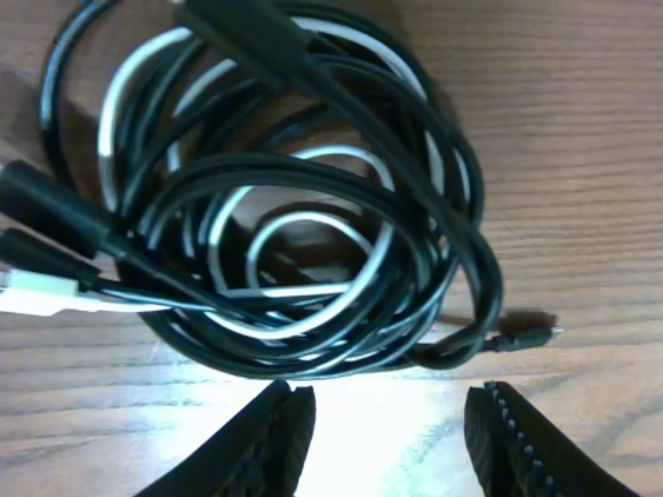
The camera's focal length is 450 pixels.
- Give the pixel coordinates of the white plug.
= (29, 297)
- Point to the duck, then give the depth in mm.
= Not visible
